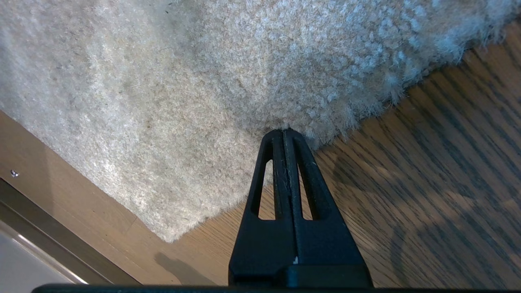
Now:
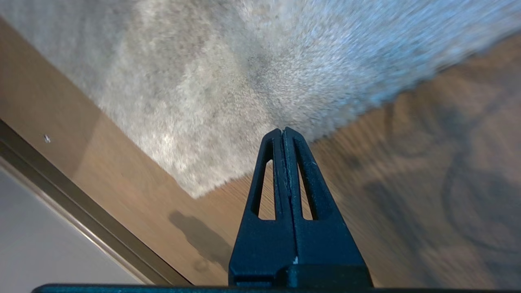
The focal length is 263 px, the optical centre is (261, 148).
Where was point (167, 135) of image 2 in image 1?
[107, 161]
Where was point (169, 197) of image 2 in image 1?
[146, 236]
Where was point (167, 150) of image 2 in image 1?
[115, 181]
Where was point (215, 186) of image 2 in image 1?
[188, 227]
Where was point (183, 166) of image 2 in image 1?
[142, 202]
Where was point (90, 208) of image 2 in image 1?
[77, 248]
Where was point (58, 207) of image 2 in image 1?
[38, 251]
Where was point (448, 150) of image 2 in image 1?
out of view
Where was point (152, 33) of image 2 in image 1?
out of view
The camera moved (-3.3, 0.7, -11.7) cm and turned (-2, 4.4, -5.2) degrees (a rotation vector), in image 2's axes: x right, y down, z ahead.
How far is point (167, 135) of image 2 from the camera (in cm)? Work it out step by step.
In image 1: (107, 161)
Lens distortion: small
With the camera's turn undone = (107, 161) rotated by (2, -4.4, 5.2) degrees = (78, 137)
Disparity in x = 78 - 167 = -89 px
Pixels from centre = 78 - 261 = -183 px
Depth = (focal length × move right - pixels from centre × move ahead) / disparity = (263 × (-3.3) - (-183) × (-11.7)) / (-89) = (-867.9 - 2141.1) / (-89) = -3009 / (-89) = 33.8 cm
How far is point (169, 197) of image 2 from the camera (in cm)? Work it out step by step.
In image 1: (146, 236)
Lens distortion: small
With the camera's turn undone = (146, 236) rotated by (2, -4.4, 5.2) degrees = (115, 217)
Disparity in x = 115 - 169 = -54 px
Pixels from centre = 115 - 261 = -146 px
Depth = (focal length × move right - pixels from centre × move ahead) / disparity = (263 × (-3.3) - (-146) × (-11.7)) / (-54) = (-867.9 - 1708.2) / (-54) = -2576.1 / (-54) = 47.7 cm
